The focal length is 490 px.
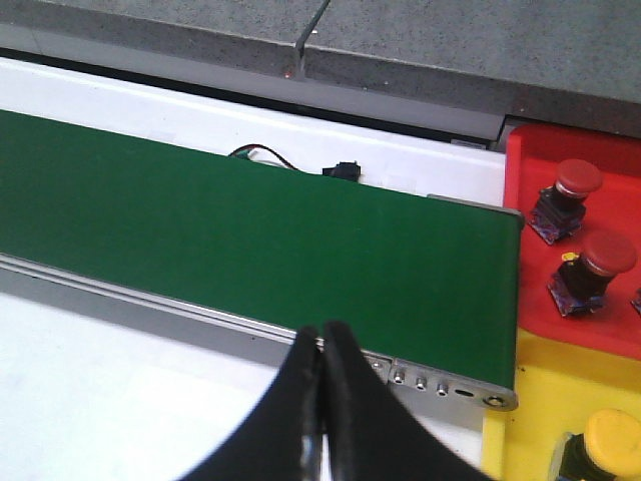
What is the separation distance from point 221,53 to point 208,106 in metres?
0.07

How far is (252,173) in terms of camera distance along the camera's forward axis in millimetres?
428

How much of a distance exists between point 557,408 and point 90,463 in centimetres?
33.8

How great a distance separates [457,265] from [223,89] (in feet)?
1.25

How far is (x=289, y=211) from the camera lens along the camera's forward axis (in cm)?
40.2

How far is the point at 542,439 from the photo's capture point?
353 mm

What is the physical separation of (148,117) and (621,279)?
51.9cm

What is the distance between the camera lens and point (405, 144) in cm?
55.8

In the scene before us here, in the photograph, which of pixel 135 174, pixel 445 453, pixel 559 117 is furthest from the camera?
pixel 559 117

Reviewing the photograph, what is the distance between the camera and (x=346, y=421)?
0.245ft

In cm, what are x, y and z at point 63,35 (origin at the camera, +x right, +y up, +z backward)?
(-31.2, 23.8, -61.2)

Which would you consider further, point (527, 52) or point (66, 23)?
point (66, 23)

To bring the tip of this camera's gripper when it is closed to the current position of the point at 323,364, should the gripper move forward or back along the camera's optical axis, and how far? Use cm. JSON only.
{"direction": "back", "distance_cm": 2.3}

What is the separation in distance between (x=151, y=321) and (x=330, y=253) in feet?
0.55

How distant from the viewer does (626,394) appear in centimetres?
37.2

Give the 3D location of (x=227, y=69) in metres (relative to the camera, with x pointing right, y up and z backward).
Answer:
(-0.105, 0.186, -0.579)

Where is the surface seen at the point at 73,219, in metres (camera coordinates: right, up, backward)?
(-0.195, 0.007, -0.397)

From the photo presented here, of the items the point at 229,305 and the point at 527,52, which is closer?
the point at 229,305

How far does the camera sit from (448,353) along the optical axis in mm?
324

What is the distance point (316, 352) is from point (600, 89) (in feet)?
1.56

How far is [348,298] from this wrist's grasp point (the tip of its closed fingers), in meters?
0.24

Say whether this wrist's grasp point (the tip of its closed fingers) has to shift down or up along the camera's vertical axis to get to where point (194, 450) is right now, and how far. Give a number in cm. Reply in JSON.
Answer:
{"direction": "down", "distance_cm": 12.6}

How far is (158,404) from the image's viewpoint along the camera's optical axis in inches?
14.79

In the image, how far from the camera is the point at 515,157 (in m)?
0.51

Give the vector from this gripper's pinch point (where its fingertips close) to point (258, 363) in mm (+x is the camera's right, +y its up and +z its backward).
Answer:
(-50, -76, -280)

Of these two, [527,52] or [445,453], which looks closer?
[445,453]

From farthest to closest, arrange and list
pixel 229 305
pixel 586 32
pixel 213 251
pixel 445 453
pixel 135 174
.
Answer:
pixel 586 32
pixel 135 174
pixel 213 251
pixel 229 305
pixel 445 453
